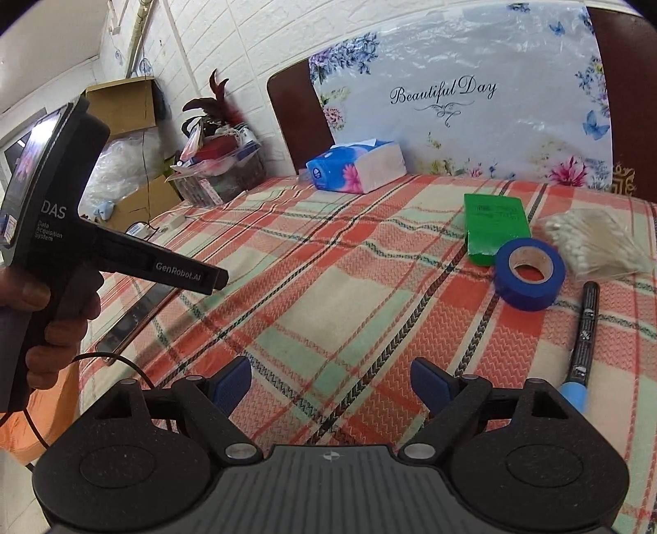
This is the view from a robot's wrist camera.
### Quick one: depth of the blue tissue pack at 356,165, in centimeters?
41.0 cm

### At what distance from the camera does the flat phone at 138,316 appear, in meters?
0.371 m

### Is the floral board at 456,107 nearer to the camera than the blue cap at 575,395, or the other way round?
The blue cap

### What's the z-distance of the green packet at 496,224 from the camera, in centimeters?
23.4 cm

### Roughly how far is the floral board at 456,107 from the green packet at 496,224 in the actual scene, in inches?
9.1 in

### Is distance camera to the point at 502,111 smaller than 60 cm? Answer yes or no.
Yes

